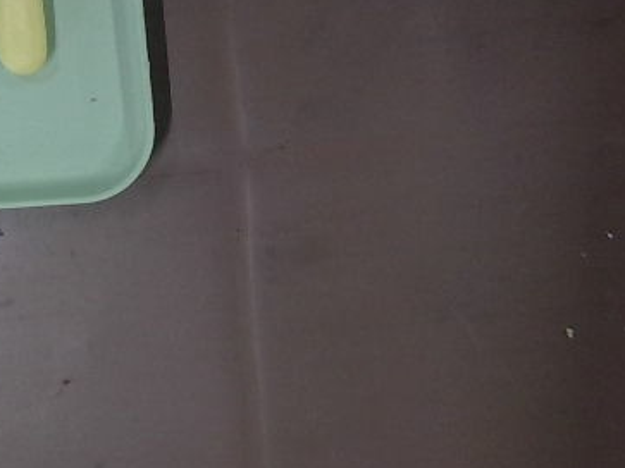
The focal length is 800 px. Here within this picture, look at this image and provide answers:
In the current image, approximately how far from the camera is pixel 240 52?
13.82 inches

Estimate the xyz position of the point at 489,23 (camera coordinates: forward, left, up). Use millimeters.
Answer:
(360, -77, 93)

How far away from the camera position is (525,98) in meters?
0.37

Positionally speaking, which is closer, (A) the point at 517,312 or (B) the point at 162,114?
(B) the point at 162,114

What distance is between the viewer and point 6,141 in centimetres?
34.9

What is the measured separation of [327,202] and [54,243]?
13.1cm

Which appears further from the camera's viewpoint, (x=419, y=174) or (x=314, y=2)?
(x=419, y=174)

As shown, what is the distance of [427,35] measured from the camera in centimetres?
35.8

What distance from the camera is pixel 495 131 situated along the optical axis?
1.233 ft

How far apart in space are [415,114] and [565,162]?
0.07 meters

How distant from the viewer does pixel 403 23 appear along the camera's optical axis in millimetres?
356

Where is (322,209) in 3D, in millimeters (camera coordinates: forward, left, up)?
(378, -5, 12)

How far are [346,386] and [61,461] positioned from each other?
0.15 m

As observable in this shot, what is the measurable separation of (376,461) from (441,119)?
181 mm

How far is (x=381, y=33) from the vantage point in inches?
14.01

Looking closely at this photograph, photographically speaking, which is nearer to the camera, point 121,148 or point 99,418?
point 121,148

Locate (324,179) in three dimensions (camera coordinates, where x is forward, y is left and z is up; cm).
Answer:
(37.4, -0.5, 2.5)

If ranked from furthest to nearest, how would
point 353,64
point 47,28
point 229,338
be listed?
1. point 229,338
2. point 353,64
3. point 47,28

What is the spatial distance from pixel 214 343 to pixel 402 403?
101 mm

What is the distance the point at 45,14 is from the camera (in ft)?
1.10

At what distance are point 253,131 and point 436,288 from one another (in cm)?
11.8

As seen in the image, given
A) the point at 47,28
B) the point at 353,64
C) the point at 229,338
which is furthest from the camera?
the point at 229,338

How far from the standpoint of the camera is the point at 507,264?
0.40 m
